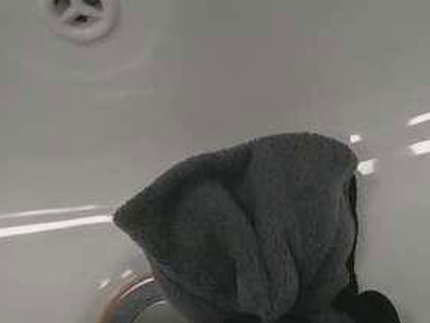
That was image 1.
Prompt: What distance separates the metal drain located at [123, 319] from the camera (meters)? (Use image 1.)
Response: 0.254

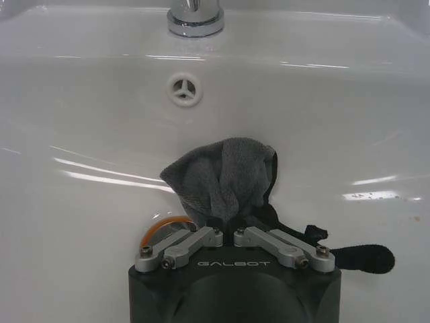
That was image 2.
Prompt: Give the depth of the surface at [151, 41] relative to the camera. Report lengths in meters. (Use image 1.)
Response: 0.232

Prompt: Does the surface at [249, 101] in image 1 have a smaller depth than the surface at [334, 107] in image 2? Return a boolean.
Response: false

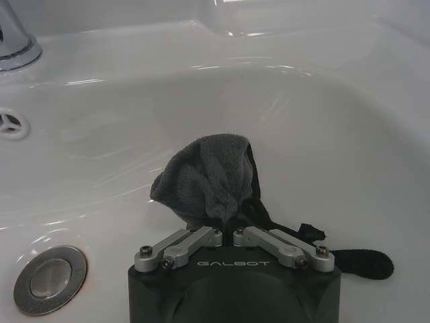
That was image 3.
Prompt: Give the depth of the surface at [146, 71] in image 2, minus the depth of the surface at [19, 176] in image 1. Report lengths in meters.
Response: -0.064

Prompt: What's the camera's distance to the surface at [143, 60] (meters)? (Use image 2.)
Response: 0.198

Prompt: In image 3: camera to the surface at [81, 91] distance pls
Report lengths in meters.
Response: 0.229

